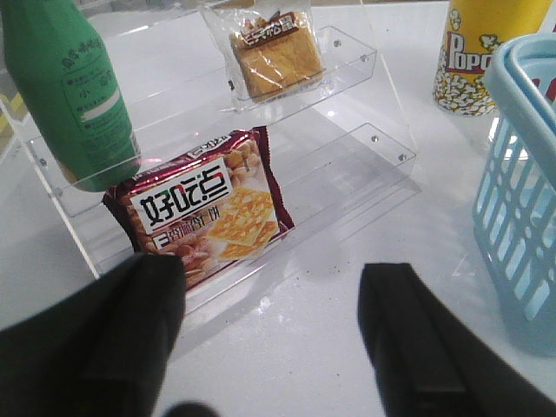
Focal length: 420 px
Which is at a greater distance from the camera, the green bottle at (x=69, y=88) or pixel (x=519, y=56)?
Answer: As for the green bottle at (x=69, y=88) and pixel (x=519, y=56), the farther away is pixel (x=519, y=56).
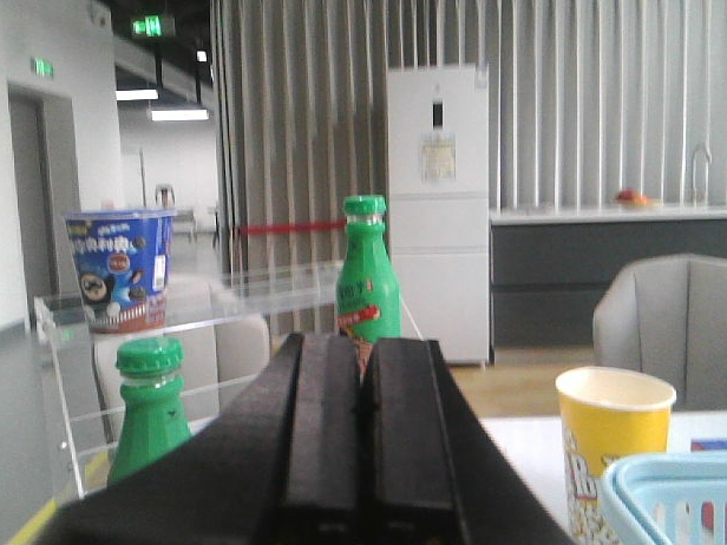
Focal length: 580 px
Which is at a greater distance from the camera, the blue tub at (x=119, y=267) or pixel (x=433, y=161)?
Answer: As for the blue tub at (x=119, y=267) and pixel (x=433, y=161), the farther away is pixel (x=433, y=161).
